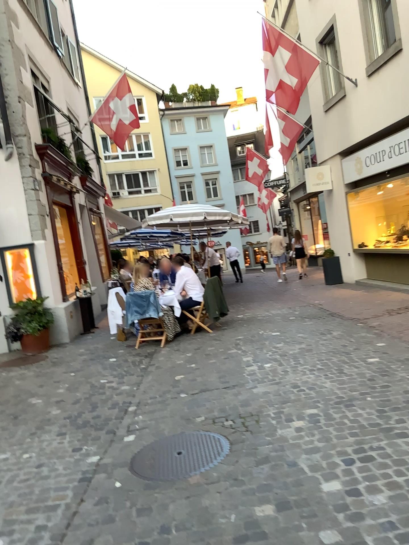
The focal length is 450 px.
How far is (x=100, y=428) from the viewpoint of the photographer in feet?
13.0

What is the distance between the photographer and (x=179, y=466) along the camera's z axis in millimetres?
3049

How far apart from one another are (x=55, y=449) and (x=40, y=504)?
80 centimetres

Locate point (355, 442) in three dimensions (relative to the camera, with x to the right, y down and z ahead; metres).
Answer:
(0.99, 1.15, 2.96)

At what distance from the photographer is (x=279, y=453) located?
9.81 feet

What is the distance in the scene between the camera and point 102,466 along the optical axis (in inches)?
128

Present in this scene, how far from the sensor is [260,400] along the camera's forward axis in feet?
13.2

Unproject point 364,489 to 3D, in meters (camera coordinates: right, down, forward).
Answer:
(0.86, 1.20, 2.44)

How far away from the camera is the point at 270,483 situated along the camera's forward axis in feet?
8.69

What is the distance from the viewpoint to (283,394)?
4.06 m

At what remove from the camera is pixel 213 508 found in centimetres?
249

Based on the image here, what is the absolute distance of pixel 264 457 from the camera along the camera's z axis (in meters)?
2.97

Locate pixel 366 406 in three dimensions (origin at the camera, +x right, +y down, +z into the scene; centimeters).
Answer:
(126, 109, 352)

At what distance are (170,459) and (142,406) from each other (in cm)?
128
